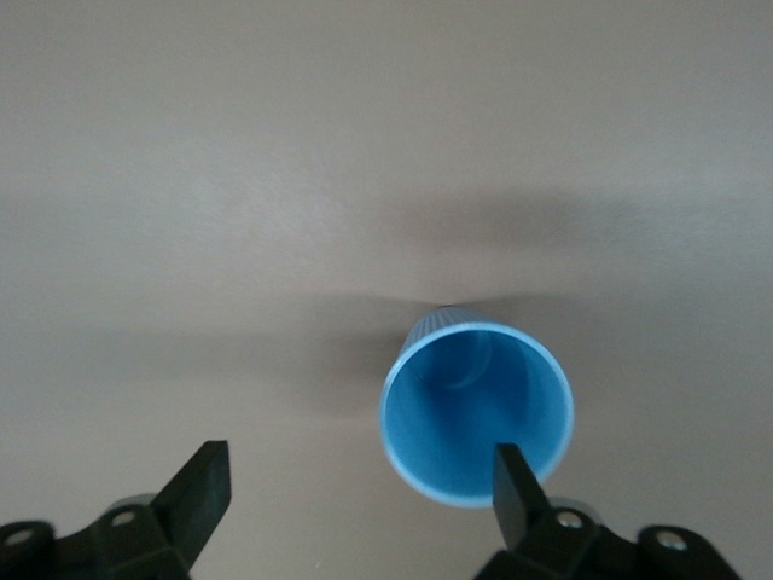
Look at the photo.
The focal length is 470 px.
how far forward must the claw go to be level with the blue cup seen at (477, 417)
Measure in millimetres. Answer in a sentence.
The blue cup seen at (477, 417) lies ahead of the gripper tips, along the gripper axis, by 90 millimetres.
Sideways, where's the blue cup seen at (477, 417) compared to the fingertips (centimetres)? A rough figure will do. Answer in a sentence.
The side offset from the fingertips to the blue cup seen at (477, 417) works out to 6 centimetres right.
